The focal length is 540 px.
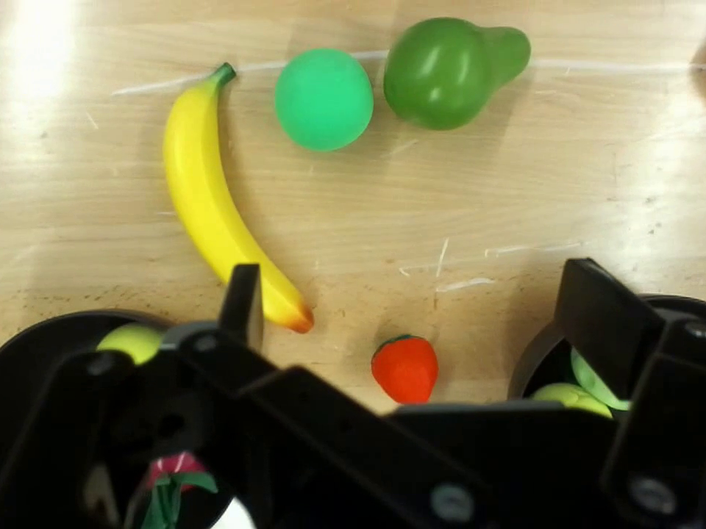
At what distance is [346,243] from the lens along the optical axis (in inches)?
15.12

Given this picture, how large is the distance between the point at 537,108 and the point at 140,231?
29.0 cm

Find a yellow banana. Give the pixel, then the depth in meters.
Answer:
(205, 199), 0.338 meters

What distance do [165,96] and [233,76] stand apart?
50 millimetres

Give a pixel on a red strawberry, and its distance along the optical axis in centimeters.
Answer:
[406,369], 36.0 centimeters

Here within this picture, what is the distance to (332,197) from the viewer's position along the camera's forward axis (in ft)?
1.245

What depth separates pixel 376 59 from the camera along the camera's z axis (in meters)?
0.368

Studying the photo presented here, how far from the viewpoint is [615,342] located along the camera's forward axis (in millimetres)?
132

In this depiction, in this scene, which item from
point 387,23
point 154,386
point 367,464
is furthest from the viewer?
point 387,23

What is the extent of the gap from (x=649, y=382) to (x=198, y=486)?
351 millimetres

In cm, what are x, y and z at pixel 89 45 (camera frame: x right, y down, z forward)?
(-18.1, -15.1, 36.6)

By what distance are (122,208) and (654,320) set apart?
350 millimetres

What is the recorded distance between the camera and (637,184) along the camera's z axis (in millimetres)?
381

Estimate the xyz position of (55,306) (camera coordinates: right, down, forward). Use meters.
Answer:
(-0.217, 0.030, 0.387)

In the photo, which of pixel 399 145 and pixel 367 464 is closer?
pixel 367 464

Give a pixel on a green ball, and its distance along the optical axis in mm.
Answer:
(323,100), 311 mm

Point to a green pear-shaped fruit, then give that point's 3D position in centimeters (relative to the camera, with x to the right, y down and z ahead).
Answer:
[440,73], at (4.8, -10.5, 29.8)

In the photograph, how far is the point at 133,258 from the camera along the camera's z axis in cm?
38.4

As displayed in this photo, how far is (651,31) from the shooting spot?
0.368 metres

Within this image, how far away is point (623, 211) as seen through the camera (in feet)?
1.257
